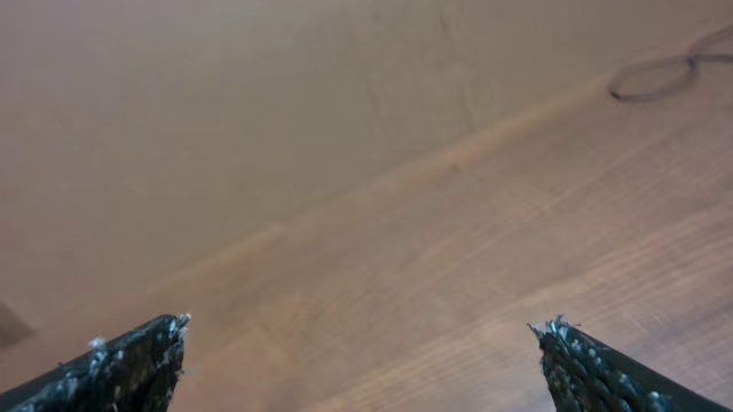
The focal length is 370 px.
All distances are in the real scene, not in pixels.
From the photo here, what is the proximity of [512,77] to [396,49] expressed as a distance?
21.1cm

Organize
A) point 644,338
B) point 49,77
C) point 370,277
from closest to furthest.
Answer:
point 644,338 → point 370,277 → point 49,77

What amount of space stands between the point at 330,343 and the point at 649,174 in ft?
1.19

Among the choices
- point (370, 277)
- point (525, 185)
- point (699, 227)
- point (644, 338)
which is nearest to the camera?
point (644, 338)

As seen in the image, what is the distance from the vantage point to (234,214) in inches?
24.15

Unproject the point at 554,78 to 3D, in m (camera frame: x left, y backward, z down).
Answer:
(-0.329, -0.650, -0.226)

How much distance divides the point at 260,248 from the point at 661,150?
0.53m

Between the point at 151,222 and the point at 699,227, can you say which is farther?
the point at 151,222

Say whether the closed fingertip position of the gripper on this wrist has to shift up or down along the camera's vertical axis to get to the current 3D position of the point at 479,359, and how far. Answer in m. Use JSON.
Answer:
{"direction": "down", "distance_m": 0.080}

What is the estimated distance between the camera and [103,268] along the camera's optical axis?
23.59 inches

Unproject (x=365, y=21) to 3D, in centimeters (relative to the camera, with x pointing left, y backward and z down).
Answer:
(0.3, -55.1, -27.7)

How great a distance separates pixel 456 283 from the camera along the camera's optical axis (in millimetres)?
351

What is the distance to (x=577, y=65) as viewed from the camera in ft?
2.14

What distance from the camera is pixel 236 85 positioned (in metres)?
0.54

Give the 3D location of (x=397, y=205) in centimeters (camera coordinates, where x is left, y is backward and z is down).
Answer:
(-4.2, -52.1, -0.2)

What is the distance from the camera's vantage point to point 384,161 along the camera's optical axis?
63.7cm

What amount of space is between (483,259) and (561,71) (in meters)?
0.47

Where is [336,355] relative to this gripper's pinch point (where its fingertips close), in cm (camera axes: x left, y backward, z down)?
(2.7, -23.5, 9.9)

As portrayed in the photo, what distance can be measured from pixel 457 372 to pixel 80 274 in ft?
2.04

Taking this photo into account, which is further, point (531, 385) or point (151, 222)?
point (151, 222)

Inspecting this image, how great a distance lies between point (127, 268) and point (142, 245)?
0.162ft

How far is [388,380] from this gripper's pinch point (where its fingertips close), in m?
0.22

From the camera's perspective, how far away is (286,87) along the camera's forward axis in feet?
1.84

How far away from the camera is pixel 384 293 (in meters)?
0.38

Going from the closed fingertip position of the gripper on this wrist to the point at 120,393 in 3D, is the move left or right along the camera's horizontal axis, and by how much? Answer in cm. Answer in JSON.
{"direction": "left", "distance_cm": 4.9}

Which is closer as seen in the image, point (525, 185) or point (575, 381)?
point (575, 381)

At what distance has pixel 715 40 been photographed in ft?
1.91
